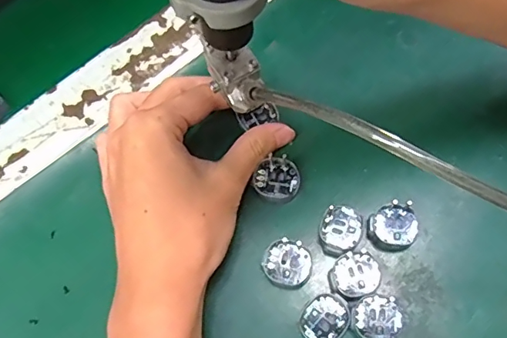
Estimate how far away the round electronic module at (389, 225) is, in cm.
28.7
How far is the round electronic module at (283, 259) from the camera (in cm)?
27.7
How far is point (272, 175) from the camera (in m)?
0.291
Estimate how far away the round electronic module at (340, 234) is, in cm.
28.4
